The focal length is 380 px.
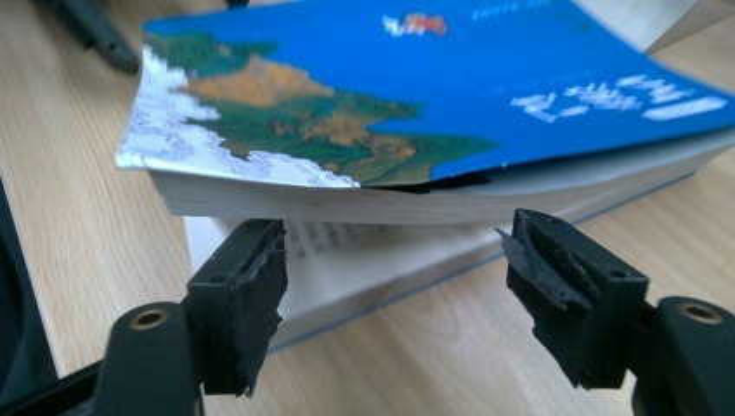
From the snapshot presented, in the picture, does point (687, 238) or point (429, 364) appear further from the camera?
point (687, 238)

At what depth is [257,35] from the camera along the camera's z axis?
179mm

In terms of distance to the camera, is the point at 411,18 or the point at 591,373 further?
the point at 411,18

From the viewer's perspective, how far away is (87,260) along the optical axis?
144 mm

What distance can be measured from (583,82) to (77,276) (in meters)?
0.229

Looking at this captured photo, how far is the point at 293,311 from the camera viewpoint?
0.120m

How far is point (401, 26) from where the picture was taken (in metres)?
0.194

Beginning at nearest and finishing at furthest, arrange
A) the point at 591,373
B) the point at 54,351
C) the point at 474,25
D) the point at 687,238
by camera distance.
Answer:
the point at 591,373 → the point at 54,351 → the point at 687,238 → the point at 474,25

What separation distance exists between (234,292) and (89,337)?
0.101m

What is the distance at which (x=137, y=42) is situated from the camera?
0.222 metres

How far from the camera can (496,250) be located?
0.493ft

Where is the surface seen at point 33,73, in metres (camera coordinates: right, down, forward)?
(-0.178, -0.073, 0.200)

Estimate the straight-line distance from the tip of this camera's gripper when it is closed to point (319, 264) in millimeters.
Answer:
32

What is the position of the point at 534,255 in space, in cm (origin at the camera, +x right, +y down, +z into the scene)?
(3.7, 1.0, 8.2)

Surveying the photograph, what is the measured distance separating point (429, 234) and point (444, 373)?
0.049m

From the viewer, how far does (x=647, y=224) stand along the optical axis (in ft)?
0.573

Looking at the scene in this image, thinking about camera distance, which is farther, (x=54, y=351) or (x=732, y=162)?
(x=732, y=162)

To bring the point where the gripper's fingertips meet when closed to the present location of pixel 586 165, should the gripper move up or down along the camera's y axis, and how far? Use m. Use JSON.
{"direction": "up", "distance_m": 0.025}

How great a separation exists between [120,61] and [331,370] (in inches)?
7.61

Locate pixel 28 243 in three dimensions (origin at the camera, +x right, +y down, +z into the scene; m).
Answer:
(-0.131, 0.013, 0.145)

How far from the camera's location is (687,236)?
173mm

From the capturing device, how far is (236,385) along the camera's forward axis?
68mm

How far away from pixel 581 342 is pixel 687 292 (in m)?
0.132

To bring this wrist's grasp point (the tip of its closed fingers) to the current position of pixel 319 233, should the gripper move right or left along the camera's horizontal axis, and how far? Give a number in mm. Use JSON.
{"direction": "left", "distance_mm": 26}

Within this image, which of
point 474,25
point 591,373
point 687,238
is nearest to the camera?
point 591,373

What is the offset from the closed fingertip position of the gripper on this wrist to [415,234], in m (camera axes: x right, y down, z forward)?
(0.009, 0.001, 0.025)

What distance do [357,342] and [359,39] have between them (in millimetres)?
140
